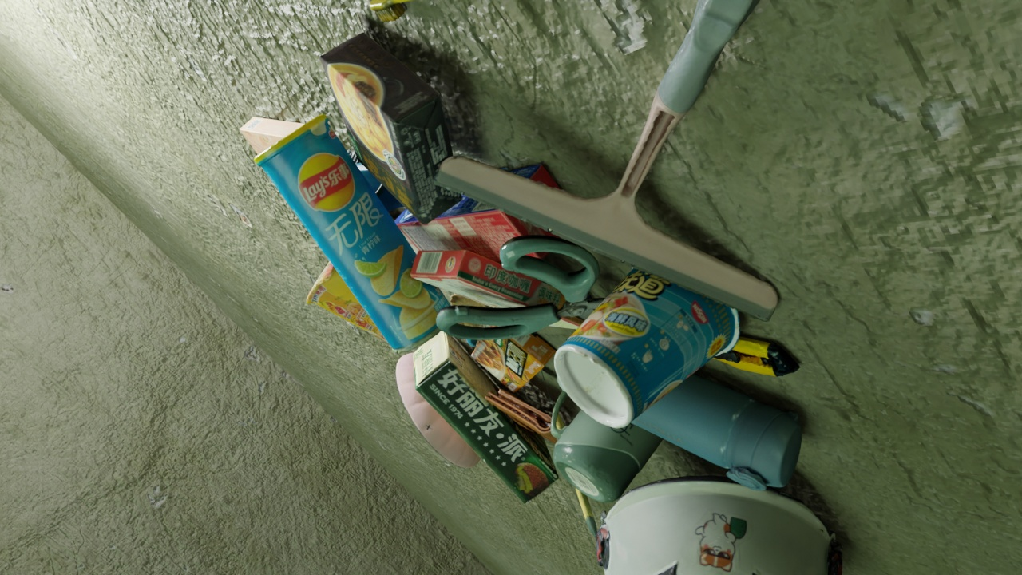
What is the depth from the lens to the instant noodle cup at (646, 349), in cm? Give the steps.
Edge pixels: (699, 294), (584, 412)
Real size across the line of sight: about 11.9 cm
Size in the image = sqrt((699 - 584)^2 + (412 - 294)^2) = 165 px
Focal length: about 730 px
Depth = focal length * real size / size in the image = 730 * 11.9 / 165 = 52.6 cm
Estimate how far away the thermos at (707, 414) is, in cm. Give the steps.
Edge pixels: (632, 423), (799, 423)
Real size across the line of sight: about 14.4 cm
Size in the image = 799 - 632 = 167 px
Depth = focal length * real size / size in the image = 730 * 14.4 / 167 = 62.9 cm
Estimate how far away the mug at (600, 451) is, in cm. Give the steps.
Edge pixels: (636, 426), (586, 496)
Real size across the line of sight: about 8.8 cm
Size in the image = sqrt((636 - 586)^2 + (496 - 426)^2) = 86 px
Depth = focal length * real size / size in the image = 730 * 8.8 / 86 = 74.7 cm
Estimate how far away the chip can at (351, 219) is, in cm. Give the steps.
Edge pixels: (289, 135), (425, 341)
Real size across the line of sight: about 21.8 cm
Size in the image = sqrt((425 - 289)^2 + (341 - 135)^2) = 247 px
Depth = focal length * real size / size in the image = 730 * 21.8 / 247 = 64.4 cm
